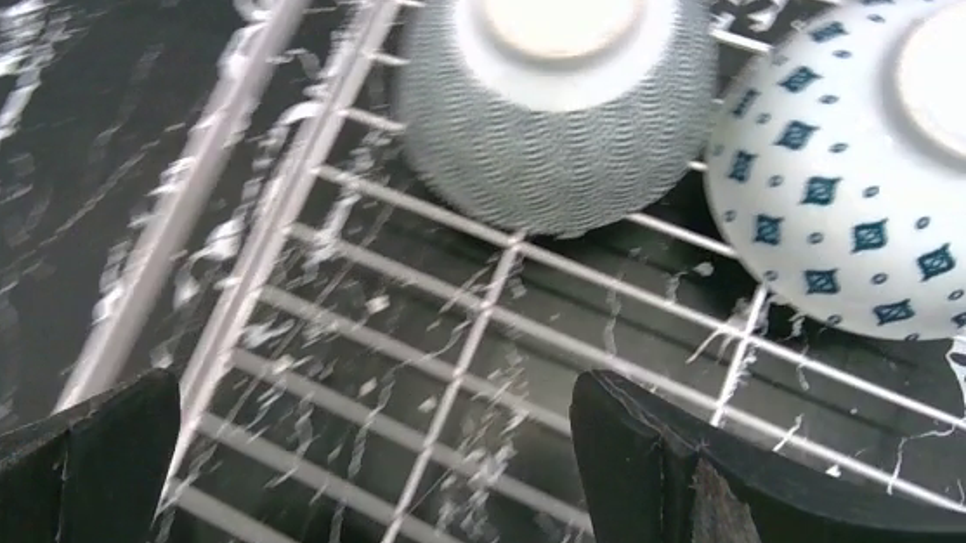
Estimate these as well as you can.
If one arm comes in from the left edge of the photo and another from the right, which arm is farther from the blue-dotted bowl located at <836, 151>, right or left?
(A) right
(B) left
B
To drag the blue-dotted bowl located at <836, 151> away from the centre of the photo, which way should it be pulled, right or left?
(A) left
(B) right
B
